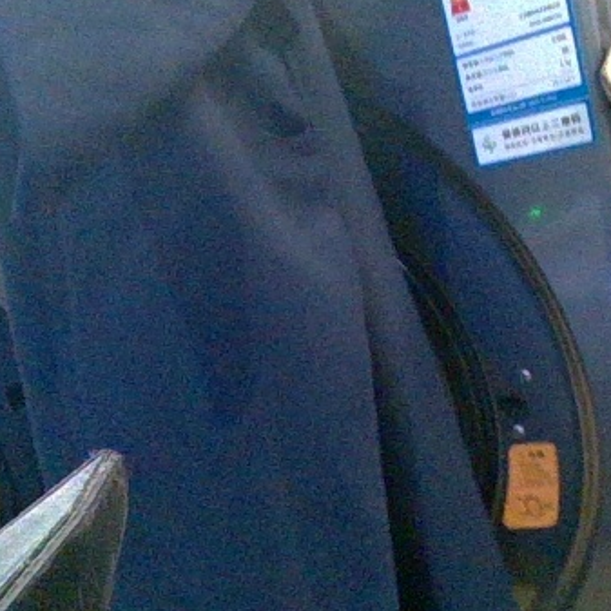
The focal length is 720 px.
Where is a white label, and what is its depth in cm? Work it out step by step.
Location: (555, 129)
Opposite edges: (476, 146), (588, 122)
Span in pixels = sqrt((588 - 476)**2 + (146 - 122)**2) = 115 px
Actual span ~ 5.9 cm
Depth = focal length * actual span / span in pixels = 720 * 5.9 / 115 = 36.9 cm
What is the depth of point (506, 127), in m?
0.375
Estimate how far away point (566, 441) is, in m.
0.428
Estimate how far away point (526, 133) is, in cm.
37.1
